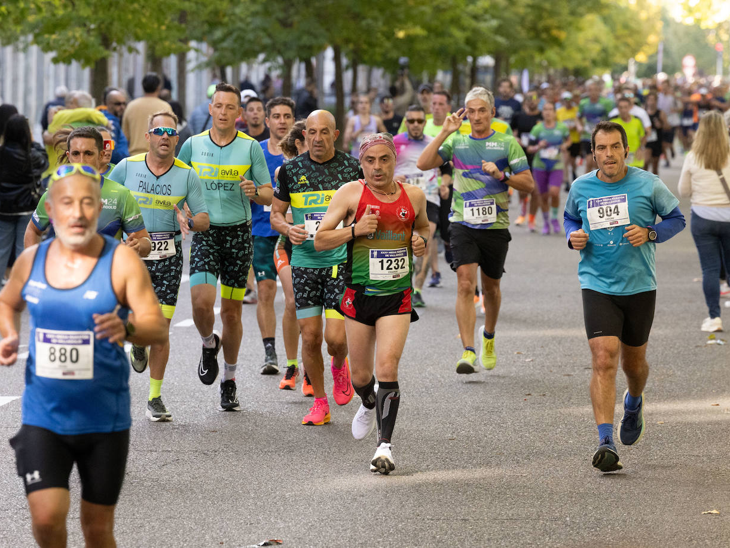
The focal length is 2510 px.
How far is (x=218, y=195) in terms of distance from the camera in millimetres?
16516

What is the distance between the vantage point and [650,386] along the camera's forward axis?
59.6ft

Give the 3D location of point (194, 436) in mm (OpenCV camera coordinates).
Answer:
(-1014, 963, 14891)

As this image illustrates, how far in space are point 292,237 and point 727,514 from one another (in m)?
3.67

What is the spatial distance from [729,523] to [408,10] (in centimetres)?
4628

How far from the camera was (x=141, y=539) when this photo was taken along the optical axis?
1096 centimetres

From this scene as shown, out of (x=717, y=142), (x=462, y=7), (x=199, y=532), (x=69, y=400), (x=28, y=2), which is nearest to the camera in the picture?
(x=69, y=400)

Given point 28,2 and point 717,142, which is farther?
point 28,2

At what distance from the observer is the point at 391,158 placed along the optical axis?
1348 centimetres

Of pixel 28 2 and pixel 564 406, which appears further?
pixel 28 2

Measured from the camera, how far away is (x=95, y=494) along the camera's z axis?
855 cm

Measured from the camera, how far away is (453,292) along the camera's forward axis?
91.5ft

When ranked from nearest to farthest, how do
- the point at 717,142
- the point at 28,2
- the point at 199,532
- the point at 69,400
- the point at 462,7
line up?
1. the point at 69,400
2. the point at 199,532
3. the point at 717,142
4. the point at 28,2
5. the point at 462,7

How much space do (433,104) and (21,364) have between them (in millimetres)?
7489

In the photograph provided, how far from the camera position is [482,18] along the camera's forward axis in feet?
256

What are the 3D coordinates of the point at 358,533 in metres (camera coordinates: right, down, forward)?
(-0.03, 1.16, 11.23)

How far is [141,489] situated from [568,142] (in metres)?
34.2

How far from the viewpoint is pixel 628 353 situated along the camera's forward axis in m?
13.8

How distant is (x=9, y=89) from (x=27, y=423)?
72.4 meters

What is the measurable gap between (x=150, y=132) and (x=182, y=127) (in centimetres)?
1951

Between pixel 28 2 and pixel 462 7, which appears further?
pixel 462 7

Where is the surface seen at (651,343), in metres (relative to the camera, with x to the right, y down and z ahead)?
(2.47, 0.60, 21.65)

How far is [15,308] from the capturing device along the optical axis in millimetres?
8712
